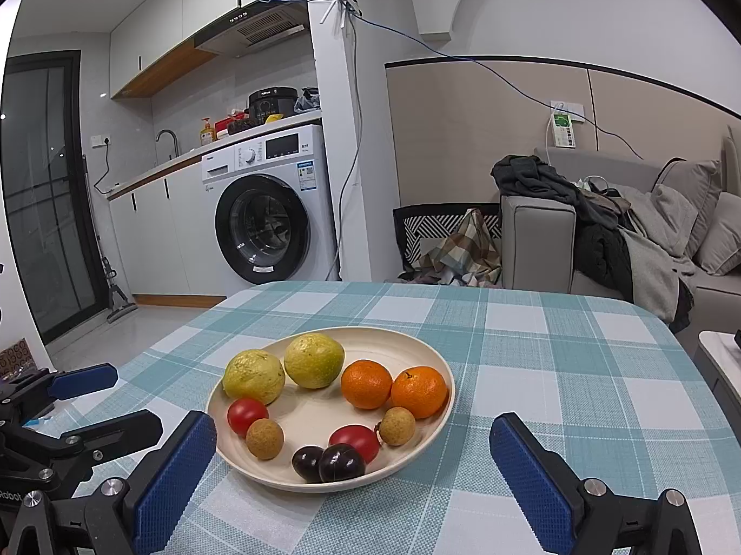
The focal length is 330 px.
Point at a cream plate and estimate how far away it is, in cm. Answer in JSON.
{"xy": [309, 415], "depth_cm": 25.7}
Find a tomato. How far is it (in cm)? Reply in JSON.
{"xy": [359, 438], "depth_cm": 19.6}
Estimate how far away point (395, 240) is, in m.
1.542
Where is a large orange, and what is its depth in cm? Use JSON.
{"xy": [365, 381], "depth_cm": 24.5}
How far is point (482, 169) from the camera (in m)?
1.341
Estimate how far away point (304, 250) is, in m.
1.229
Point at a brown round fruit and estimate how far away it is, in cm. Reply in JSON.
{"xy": [263, 440], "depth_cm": 20.7}
